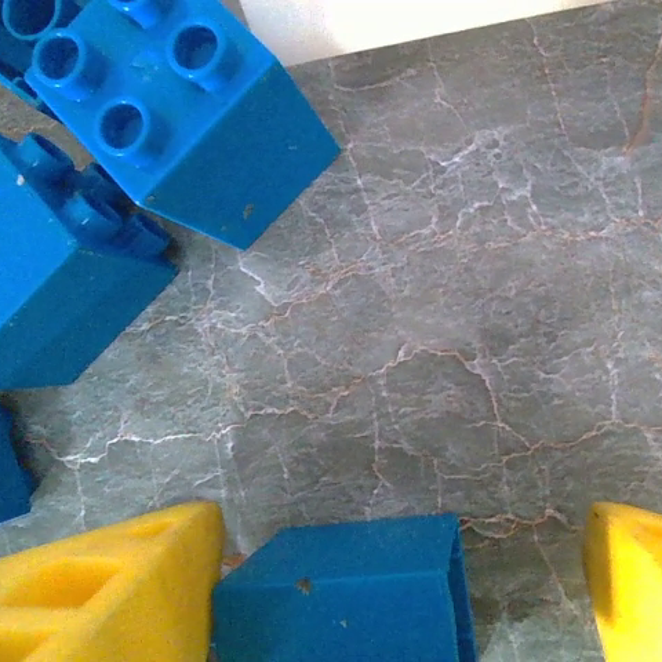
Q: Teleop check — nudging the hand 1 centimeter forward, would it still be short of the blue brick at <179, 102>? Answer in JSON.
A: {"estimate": true}
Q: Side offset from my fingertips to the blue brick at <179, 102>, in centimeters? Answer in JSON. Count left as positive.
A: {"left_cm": 3.5}
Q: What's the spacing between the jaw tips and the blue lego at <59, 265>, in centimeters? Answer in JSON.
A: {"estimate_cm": 7.6}
